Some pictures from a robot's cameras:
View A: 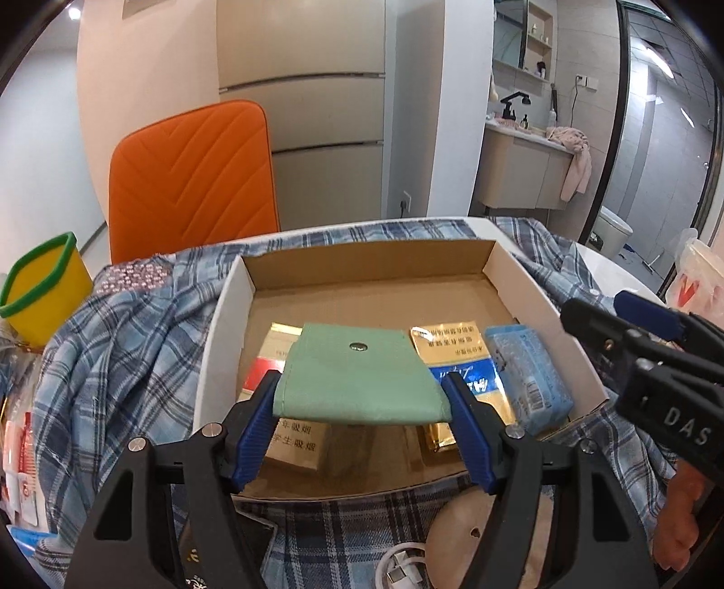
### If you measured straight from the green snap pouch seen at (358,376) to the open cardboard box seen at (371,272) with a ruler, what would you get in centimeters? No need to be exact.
Around 14 centimetres.

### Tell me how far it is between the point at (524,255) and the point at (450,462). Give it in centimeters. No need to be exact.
Around 29 centimetres.

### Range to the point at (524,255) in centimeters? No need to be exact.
Around 32 centimetres.

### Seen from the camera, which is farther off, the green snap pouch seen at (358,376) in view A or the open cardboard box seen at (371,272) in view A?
The open cardboard box.

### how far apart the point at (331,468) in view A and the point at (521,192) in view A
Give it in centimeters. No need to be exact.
Around 153 centimetres.

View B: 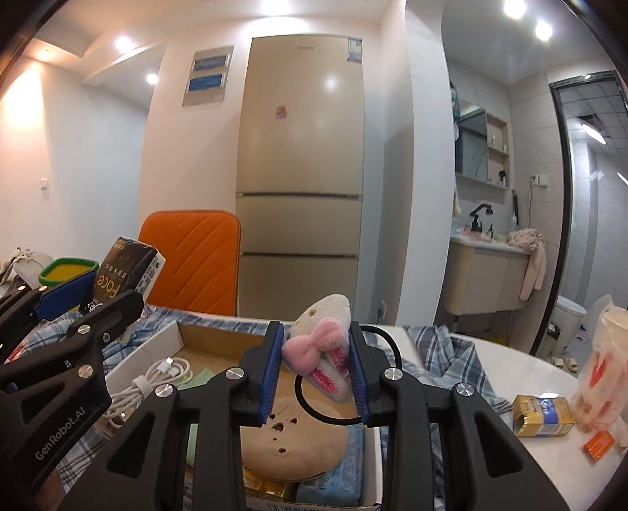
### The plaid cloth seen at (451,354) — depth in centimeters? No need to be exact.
Around 27 centimetres.

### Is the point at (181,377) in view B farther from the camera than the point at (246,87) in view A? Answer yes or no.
No.

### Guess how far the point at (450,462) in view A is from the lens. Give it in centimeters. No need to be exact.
Around 14 centimetres.

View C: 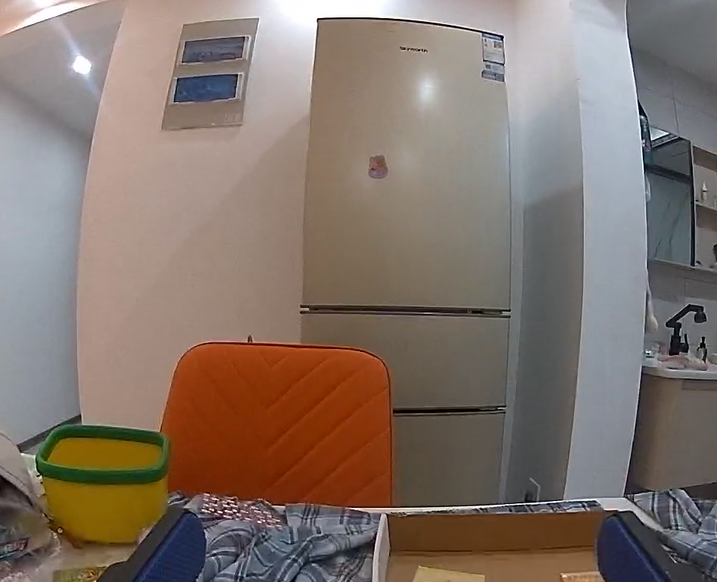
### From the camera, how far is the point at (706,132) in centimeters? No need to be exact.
Around 174 centimetres.

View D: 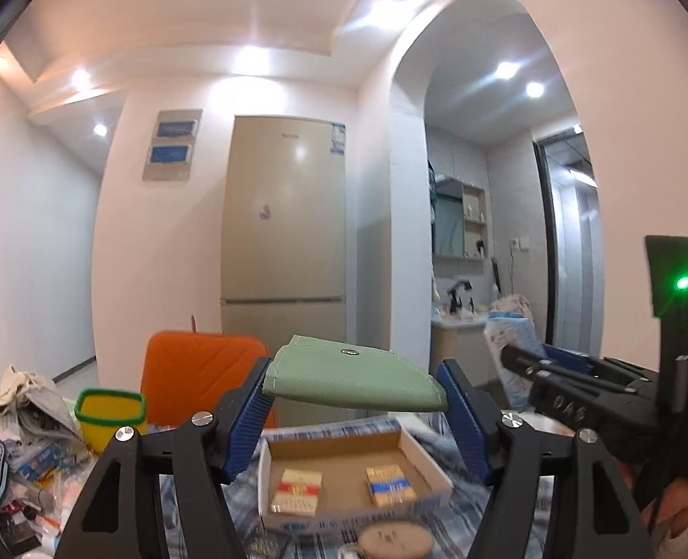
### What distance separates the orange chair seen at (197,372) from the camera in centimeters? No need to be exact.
Around 59 centimetres.

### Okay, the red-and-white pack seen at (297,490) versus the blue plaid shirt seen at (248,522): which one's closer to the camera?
The blue plaid shirt.

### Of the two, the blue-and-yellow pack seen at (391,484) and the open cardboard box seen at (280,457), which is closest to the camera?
The blue-and-yellow pack.

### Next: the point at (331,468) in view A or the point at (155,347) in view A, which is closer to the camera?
The point at (331,468) in view A.

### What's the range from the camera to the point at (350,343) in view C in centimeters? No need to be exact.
Around 110 centimetres.

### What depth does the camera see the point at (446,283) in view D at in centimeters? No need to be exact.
Around 198 centimetres.

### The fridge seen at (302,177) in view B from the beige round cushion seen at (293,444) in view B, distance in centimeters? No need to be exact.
Around 91 centimetres.

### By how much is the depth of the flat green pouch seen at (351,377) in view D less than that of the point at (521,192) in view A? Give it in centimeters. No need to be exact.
110 centimetres.

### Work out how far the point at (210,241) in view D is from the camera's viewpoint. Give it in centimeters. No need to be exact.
Around 149 centimetres.

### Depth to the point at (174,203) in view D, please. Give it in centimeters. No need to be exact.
Around 142 centimetres.

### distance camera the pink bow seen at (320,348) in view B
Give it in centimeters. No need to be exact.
Around 10 centimetres.

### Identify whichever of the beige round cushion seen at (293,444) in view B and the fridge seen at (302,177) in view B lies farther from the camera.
The fridge.

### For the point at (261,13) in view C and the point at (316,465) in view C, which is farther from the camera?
The point at (261,13) in view C.

